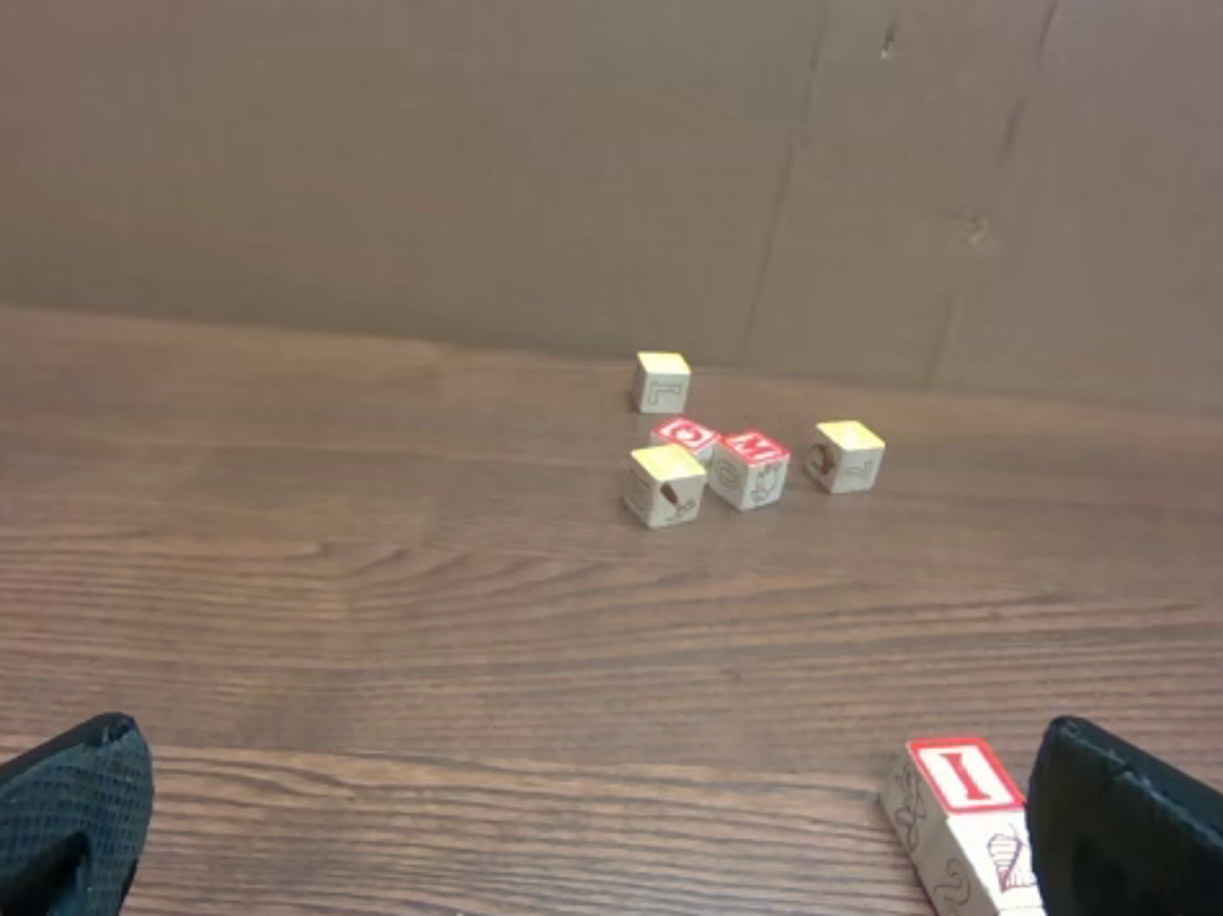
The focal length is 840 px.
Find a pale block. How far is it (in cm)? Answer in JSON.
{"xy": [749, 455], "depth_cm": 44.8}
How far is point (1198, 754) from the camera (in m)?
0.337
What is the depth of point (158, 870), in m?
0.249
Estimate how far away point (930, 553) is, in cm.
44.2
